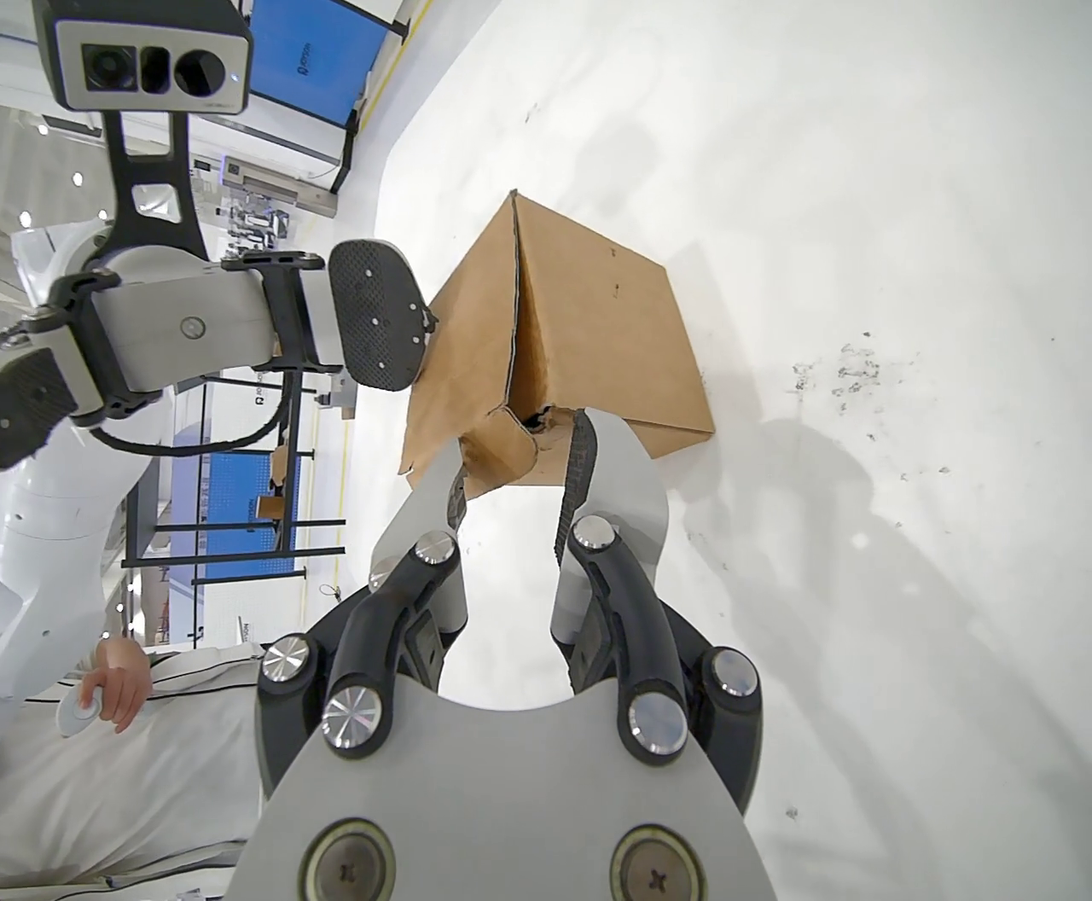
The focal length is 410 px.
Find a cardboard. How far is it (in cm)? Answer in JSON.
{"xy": [555, 320], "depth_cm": 11.6}
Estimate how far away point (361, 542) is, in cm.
53.9
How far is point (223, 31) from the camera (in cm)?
13.6
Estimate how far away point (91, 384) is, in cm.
13.7
